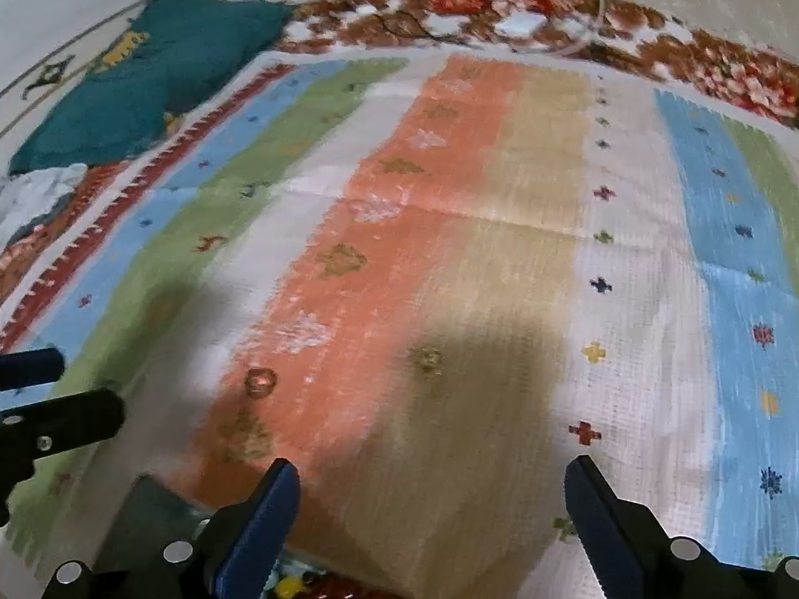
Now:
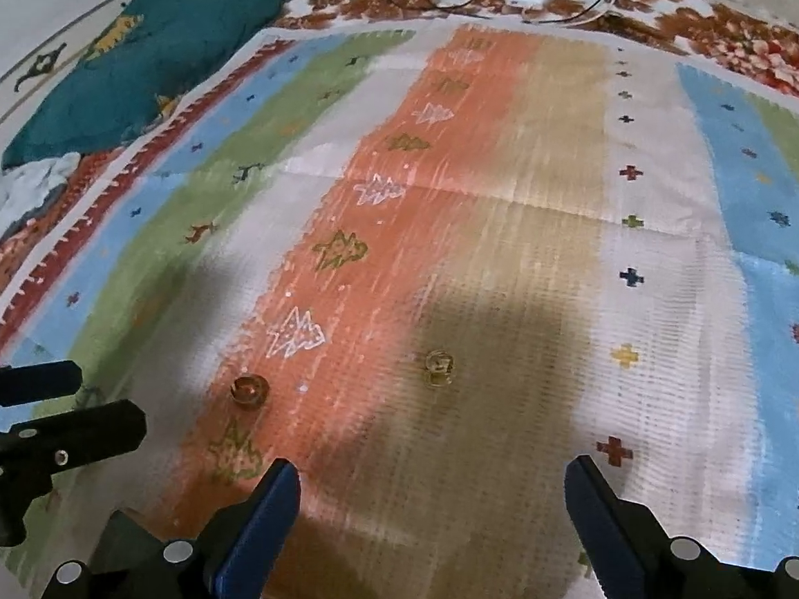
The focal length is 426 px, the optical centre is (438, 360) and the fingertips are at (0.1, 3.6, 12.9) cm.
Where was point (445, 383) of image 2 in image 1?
[435, 375]
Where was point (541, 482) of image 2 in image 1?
[519, 459]
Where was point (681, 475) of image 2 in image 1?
[647, 455]
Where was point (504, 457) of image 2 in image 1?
[486, 437]
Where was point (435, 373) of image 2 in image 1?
[426, 366]
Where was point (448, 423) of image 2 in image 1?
[438, 409]
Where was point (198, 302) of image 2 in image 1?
[209, 305]
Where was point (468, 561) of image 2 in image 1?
[456, 528]
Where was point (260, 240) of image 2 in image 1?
[267, 251]
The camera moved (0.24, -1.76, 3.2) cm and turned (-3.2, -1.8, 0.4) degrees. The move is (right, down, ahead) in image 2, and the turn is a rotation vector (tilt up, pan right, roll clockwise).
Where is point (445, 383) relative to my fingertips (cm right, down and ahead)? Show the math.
Match in image 1: (435, 375)
Lens distortion: small
Corrected for the turn = (435, 375) rotated by (3.2, 1.8, -0.4) degrees = (448, 351)
Shift in y = 351 − 383 = -32 px
Pixels from centre = 351 − 360 = -9 px
Depth = (focal length × move down − pixels from centre × move ahead) / shift = (426 × (-1.76) − (-9) × 3.2) / (-32) = (-749.76 − (-28.8)) / (-32) = -720.96 / (-32) = 22.5 cm
Right of the camera = (x − centre x) × depth / focal length = (445 − 438) × 22.5 / 426 = 0.4 cm
Down from the camera = (y − centre y) × depth / focal length = (383 − 360) × 22.5 / 426 = 1.2 cm
From the fingertips = (right, down, depth) − fingertips = (0.4, 1.2, 22.5) − (0.1, 3.6, 12.9) = (0.3, -2.4, 9.6) cm
If I closed now, would that point be between the fingertips? no
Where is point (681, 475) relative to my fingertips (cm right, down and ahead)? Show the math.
Match in image 1: (647, 455)
Lens distortion: too large to triangulate
Depth by eye ≈ 18.6 cm
Right of the camera ≈ 12.4 cm
Down from the camera ≈ 5.9 cm
From the fingertips = (right, down, depth) − fingertips = (12.4, 5.9, 18.6) − (0.1, 3.6, 12.9) = (12.3, 2.3, 5.7) cm
If I closed now, would that point be between the fingertips? no
